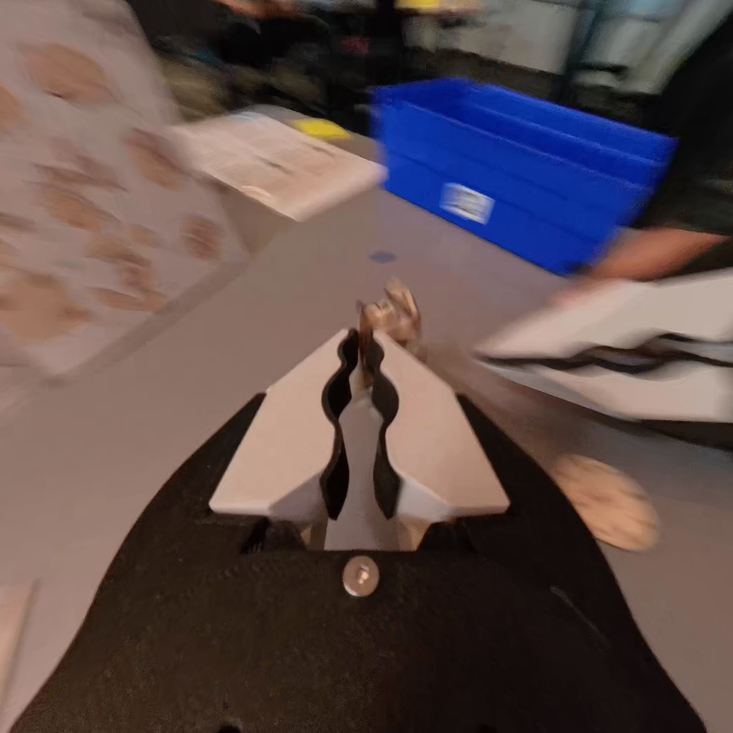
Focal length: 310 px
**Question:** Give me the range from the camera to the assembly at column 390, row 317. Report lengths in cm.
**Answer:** 14cm

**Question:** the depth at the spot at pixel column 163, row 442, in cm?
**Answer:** 20cm

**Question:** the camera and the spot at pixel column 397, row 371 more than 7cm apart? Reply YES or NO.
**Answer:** YES

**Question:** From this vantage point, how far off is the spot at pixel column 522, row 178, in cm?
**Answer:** 31cm

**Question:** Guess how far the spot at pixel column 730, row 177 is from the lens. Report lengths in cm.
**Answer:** 253cm

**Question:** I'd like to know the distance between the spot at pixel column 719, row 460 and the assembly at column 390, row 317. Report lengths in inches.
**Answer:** 11in

